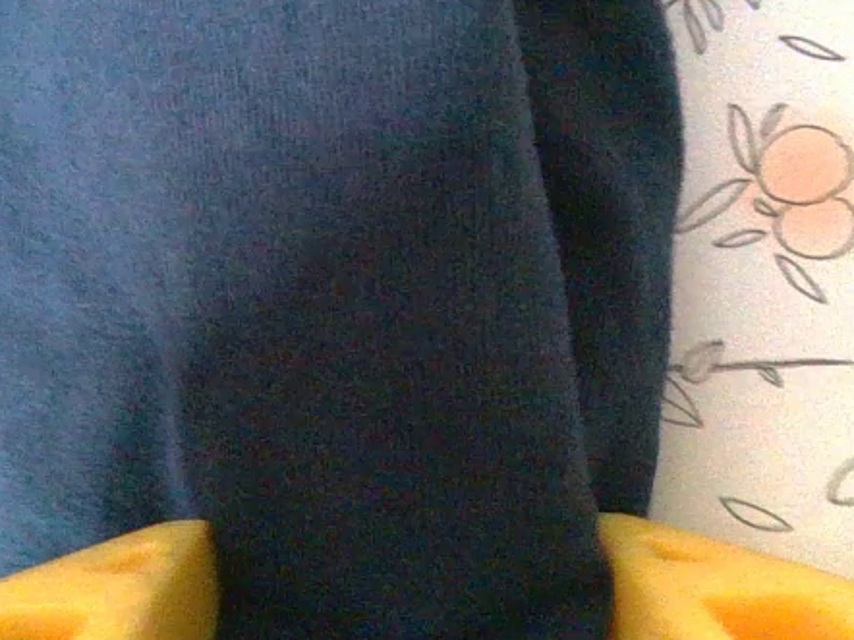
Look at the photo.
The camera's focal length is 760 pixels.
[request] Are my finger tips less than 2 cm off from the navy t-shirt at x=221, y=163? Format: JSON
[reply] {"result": false}
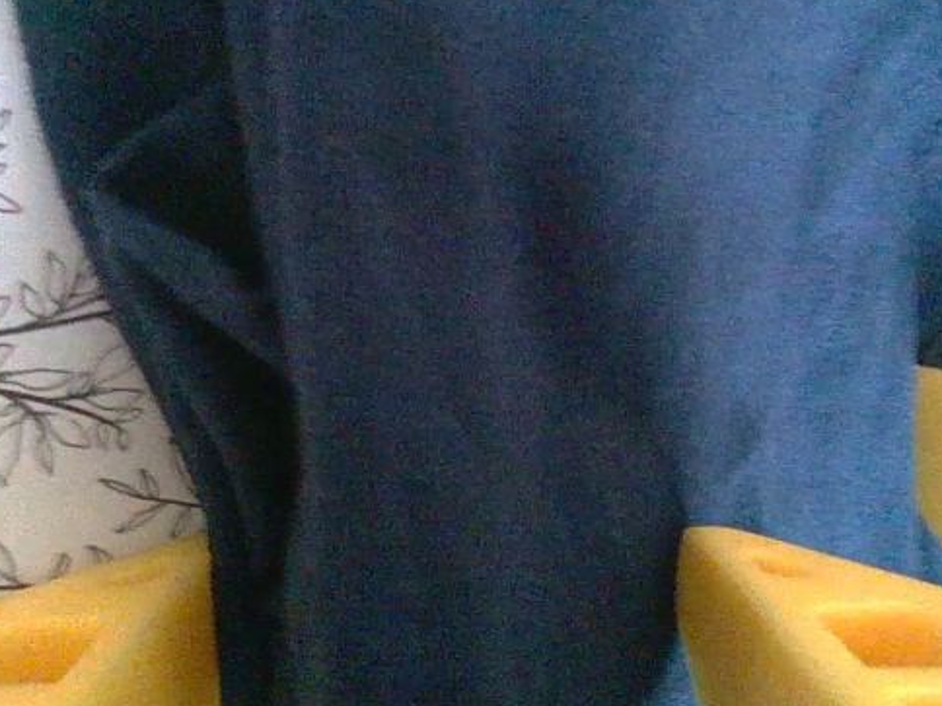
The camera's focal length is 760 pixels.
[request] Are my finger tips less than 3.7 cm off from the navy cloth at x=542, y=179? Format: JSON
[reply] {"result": false}
